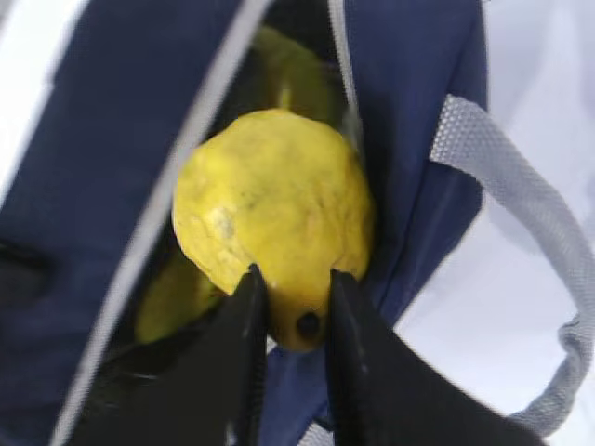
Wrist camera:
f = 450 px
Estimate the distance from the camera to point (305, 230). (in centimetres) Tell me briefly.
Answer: Looks like 11.4 centimetres.
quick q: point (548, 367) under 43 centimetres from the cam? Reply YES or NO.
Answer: YES
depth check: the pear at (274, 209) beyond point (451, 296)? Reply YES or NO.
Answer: NO
